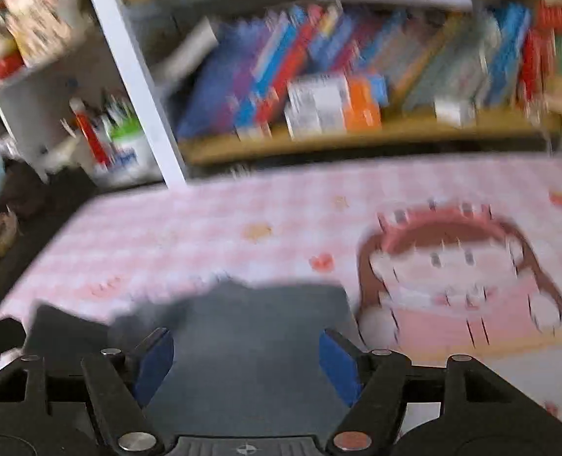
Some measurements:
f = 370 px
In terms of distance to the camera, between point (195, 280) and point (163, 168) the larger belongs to point (163, 168).
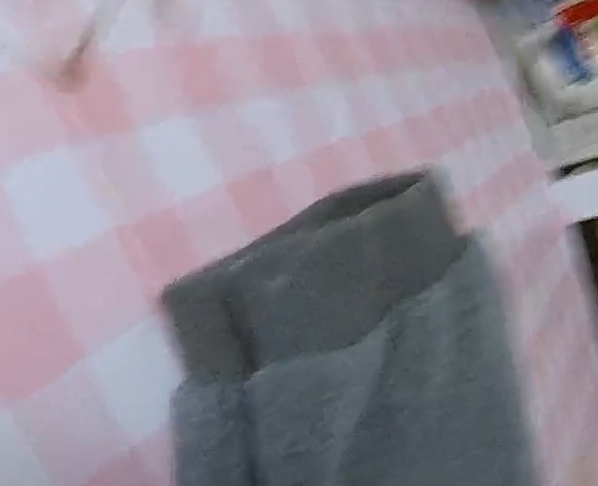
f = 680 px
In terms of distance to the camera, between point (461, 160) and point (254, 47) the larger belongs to point (461, 160).
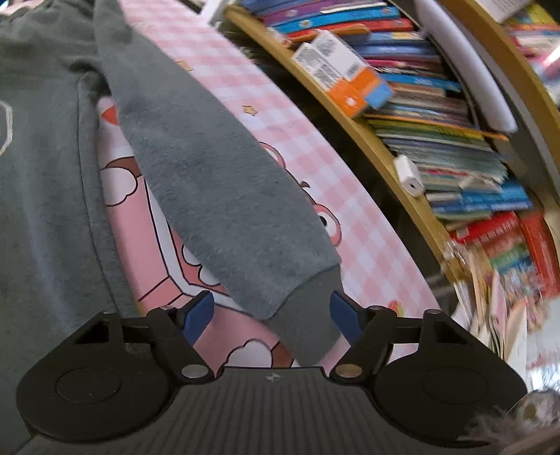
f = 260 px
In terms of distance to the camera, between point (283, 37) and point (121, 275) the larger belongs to point (283, 37).
